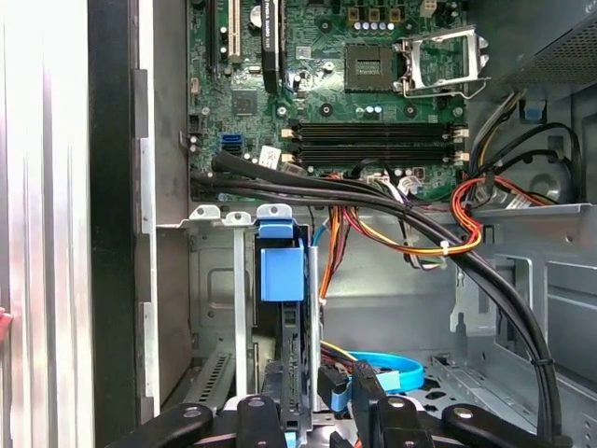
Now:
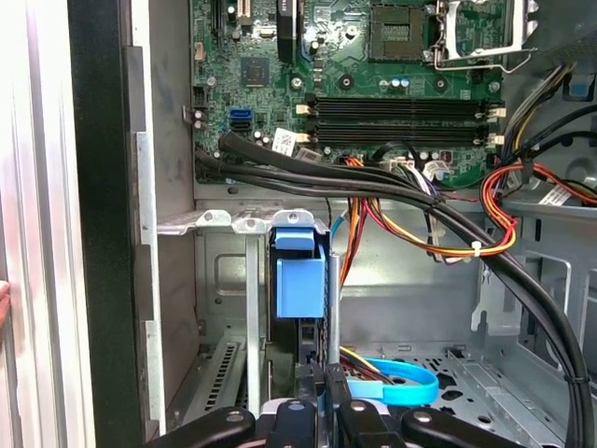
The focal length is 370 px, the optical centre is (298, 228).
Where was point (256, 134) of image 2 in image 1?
[246, 156]
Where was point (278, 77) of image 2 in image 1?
[265, 106]
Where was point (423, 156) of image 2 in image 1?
[397, 173]
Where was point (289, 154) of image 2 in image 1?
[274, 167]
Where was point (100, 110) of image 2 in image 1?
[110, 119]
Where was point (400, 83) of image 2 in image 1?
[374, 110]
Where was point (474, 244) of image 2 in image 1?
[442, 243]
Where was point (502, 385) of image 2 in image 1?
[484, 386]
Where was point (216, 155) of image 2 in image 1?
[210, 175]
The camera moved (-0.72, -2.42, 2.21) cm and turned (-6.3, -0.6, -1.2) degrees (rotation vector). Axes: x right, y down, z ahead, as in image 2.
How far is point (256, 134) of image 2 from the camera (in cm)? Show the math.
In image 1: (246, 156)
Lens distortion: small
Corrected for the turn = (246, 156) rotated by (6.3, 0.6, 1.2) degrees = (251, 112)
Parallax in y = 112 − 134 = -22 px
Pixels from centre = 112 − 228 = -116 px
Depth = (focal length × move down − pixels from centre × move ahead) / parallax = (370 × (-2.42) − (-116) × 2.21) / (-22) = (-895.4 − (-256.36)) / (-22) = -639.04 / (-22) = 29.0 cm
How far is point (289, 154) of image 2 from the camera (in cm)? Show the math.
In image 1: (274, 167)
Lens distortion: small
Corrected for the turn = (274, 167) rotated by (6.3, 0.6, 1.2) degrees = (279, 124)
Parallax in y = 124 − 154 = -30 px
Pixels from centre = 124 − 228 = -104 px
Depth = (focal length × move down − pixels from centre × move ahead) / parallax = (370 × (-2.42) − (-104) × 2.21) / (-30) = (-895.4 − (-229.84)) / (-30) = -665.56 / (-30) = 22.2 cm
